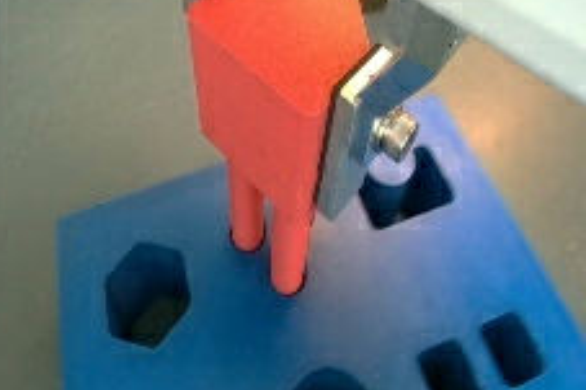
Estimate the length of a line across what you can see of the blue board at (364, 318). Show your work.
True span ≈ 23.7 cm
Endpoints: (63, 318), (569, 318)
Apparent span = 569 - 63 = 506 px
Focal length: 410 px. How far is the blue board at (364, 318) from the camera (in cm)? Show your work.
Distance = focal length · true span / apparent span = 410 · 23.7 / 506 = 19.2 cm
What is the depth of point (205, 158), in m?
0.29
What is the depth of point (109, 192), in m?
0.28
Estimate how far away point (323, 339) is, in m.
0.18
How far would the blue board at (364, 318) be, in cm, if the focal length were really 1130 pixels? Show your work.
Distance = focal length · true span / apparent span = 1130 · 23.7 / 506 = 52.9 cm
